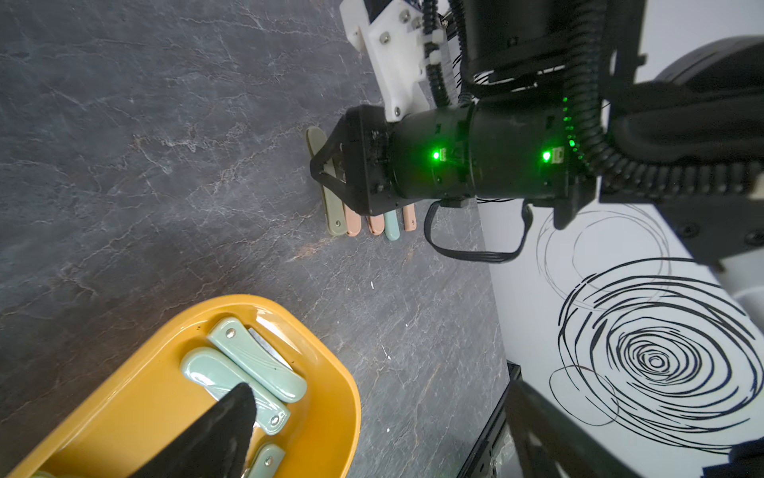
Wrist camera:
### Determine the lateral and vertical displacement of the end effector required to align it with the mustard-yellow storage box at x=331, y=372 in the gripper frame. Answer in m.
left by 0.037, down by 0.091

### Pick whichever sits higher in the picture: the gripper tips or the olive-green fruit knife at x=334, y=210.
The olive-green fruit knife at x=334, y=210.

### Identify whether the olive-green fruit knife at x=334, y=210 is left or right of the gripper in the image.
left

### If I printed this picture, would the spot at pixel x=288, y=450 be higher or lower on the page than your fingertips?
Lower.

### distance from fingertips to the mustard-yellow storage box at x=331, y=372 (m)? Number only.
0.128

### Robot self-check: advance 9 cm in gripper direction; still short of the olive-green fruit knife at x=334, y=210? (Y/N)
Y.

